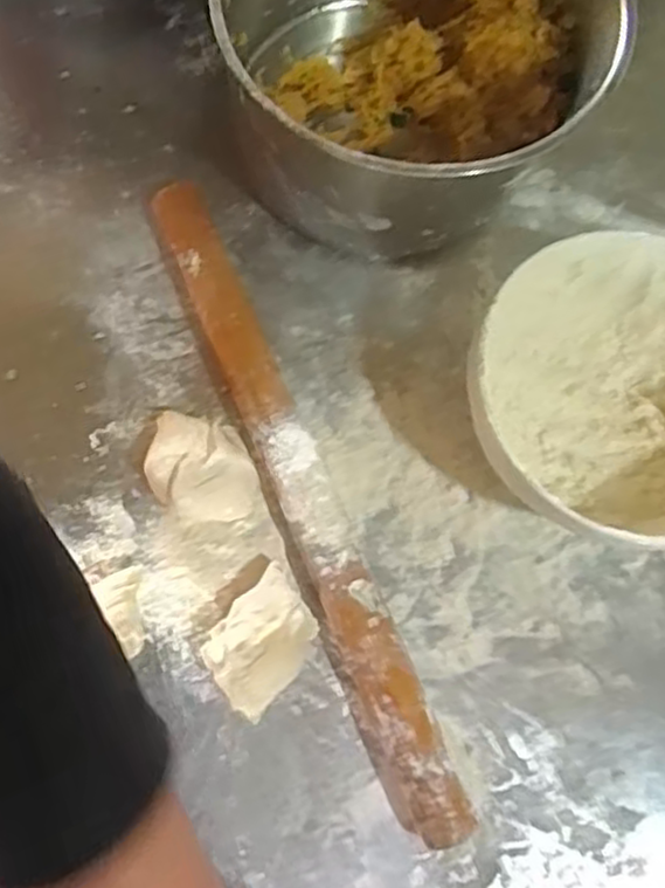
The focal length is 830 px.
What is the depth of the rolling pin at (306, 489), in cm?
44.6
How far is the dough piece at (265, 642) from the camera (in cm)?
42.2
